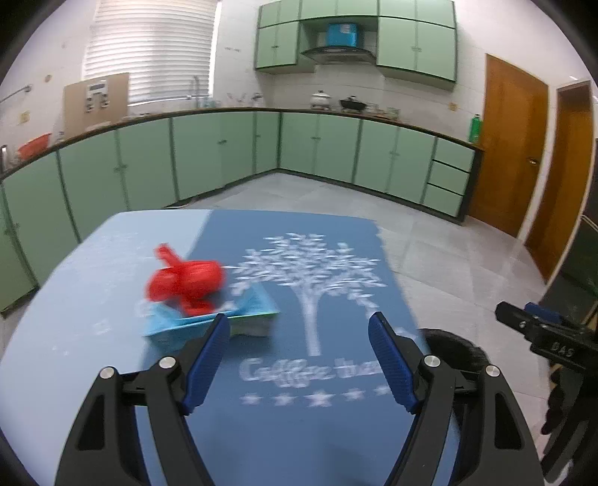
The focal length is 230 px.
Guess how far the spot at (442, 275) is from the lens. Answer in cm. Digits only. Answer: 114.0
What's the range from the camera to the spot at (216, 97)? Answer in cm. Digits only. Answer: 194.3
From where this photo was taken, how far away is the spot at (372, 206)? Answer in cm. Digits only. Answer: 188.2
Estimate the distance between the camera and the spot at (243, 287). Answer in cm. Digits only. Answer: 27.0
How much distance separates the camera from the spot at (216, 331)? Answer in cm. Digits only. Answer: 9.4
